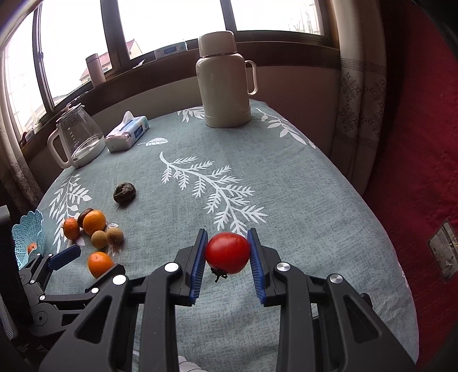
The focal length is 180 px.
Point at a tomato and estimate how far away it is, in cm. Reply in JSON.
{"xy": [227, 253], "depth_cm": 9.8}
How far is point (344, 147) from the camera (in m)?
0.79
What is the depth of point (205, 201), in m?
0.25
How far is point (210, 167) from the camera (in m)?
0.31
